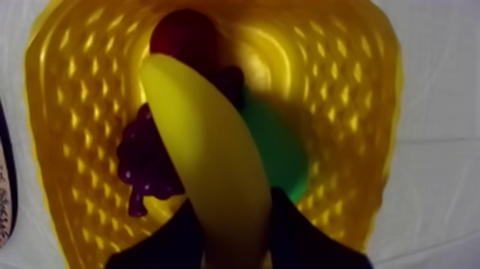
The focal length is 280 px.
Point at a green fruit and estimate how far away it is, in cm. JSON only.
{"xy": [275, 150], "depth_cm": 18.4}
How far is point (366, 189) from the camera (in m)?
0.15
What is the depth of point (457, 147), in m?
0.26
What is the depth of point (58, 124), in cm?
12.1
